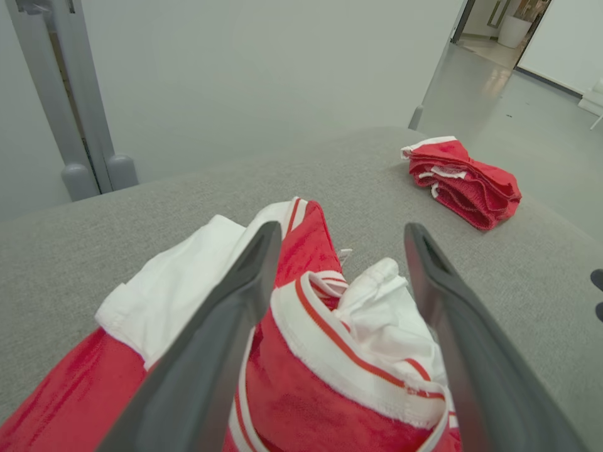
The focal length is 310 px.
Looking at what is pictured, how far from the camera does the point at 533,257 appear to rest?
14.61 inches

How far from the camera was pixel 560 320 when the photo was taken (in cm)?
30.3

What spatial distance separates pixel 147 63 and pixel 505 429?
606mm

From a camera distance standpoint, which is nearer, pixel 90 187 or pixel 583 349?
pixel 583 349

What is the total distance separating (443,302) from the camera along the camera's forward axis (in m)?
0.071

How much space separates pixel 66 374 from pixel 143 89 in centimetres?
47.3

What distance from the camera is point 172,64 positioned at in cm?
51.8

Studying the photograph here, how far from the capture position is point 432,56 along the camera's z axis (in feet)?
2.837

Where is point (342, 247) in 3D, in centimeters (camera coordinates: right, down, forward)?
(4.2, 2.2, 31.8)

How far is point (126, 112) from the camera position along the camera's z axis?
0.530 metres

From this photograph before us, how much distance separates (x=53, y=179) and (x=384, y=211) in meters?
0.533

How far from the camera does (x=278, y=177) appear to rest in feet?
1.340

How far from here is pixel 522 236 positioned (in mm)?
401

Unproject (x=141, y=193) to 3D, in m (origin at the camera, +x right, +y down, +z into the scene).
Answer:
(-0.173, -0.036, 0.349)

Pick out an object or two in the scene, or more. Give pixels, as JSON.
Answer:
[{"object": "garment", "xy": [333, 351]}]

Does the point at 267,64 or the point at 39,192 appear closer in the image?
the point at 39,192

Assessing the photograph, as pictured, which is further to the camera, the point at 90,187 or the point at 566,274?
the point at 90,187

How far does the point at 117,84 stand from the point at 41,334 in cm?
42.6
